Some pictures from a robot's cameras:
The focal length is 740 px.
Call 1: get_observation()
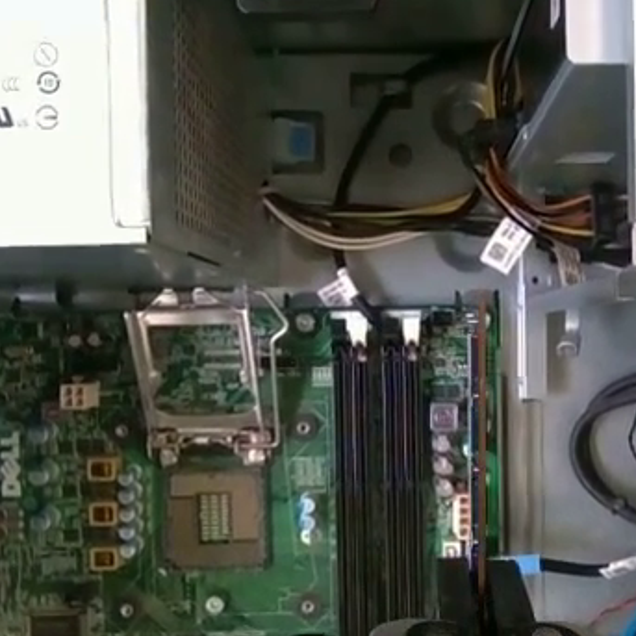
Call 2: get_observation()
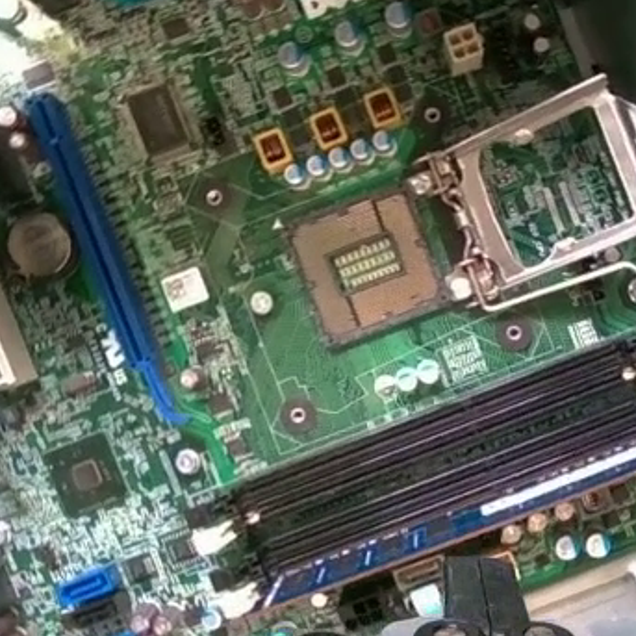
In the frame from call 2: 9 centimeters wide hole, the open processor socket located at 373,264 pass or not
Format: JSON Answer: {"value": true}
